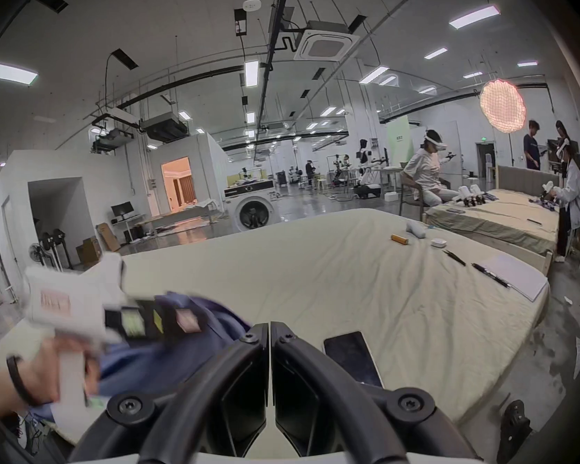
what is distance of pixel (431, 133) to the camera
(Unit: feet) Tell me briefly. Close to 5.3 feet.
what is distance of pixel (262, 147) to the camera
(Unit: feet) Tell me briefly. Close to 26.8 feet.
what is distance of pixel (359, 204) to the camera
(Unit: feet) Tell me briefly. Close to 14.6 feet.
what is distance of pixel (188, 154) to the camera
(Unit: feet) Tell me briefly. Close to 20.2 feet.
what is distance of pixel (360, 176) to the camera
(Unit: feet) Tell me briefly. Close to 16.4 feet.
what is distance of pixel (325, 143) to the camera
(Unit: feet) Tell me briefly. Close to 27.5 feet.
